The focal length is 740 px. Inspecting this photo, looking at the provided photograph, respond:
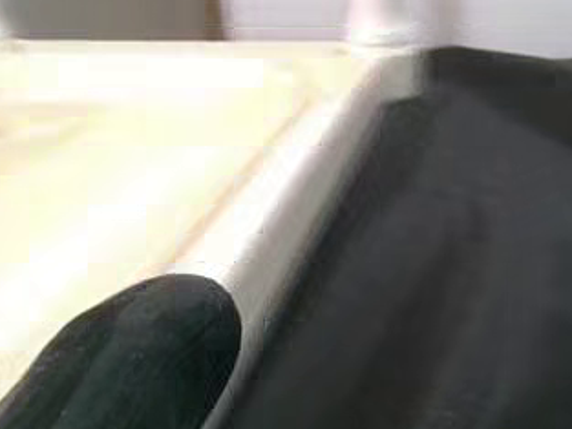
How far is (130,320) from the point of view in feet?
0.27

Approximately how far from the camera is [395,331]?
0.851 ft

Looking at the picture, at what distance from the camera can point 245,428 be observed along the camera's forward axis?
0.22m

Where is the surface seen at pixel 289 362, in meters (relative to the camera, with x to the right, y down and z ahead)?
(0.002, 0.049, 0.245)

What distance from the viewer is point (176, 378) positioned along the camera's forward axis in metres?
0.08

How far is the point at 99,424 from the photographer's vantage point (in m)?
0.07

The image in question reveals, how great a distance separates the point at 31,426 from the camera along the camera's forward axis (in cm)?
6.7

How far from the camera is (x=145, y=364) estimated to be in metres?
0.08

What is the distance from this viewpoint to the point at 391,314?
26.7cm

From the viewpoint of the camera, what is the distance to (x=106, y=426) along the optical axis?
69 millimetres
